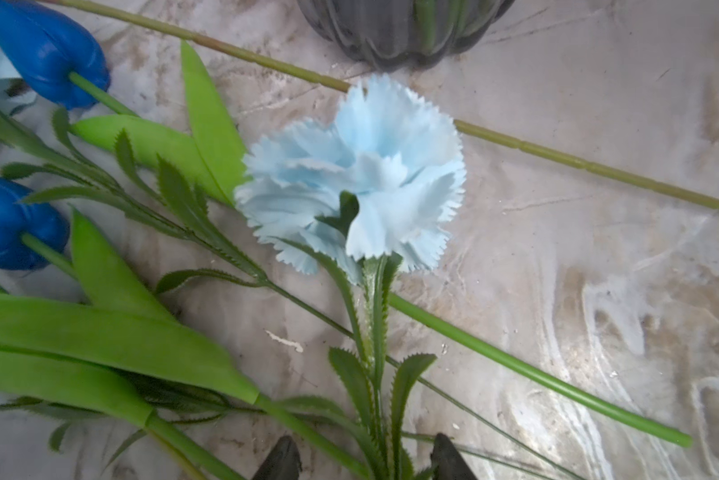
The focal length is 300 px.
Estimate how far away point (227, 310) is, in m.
0.131
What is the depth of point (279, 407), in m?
0.121
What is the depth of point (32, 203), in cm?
12.5
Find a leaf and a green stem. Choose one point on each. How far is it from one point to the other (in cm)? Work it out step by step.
Leaf: at (220, 144), depth ≈ 12.7 cm
Green stem: at (226, 47), depth ≈ 14.7 cm
Gap in the image plane ≈ 5.3 cm
Depth gap = 14.7 − 12.7 = 2.0 cm
Distance = √(gap in the image plane² + depth gap²) = √(5.3² + 2.0²) = 5.7 cm
